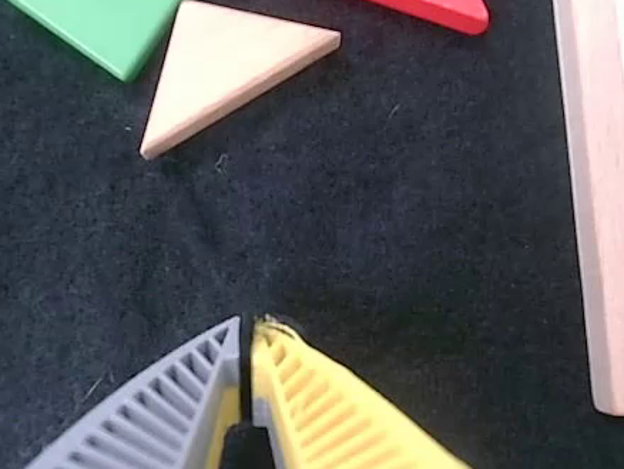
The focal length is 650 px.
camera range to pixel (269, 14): 6 inches
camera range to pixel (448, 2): 5 inches
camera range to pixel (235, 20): 5 inches
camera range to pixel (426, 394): 5 inches
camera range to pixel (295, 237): 5 inches
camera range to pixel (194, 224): 5 inches
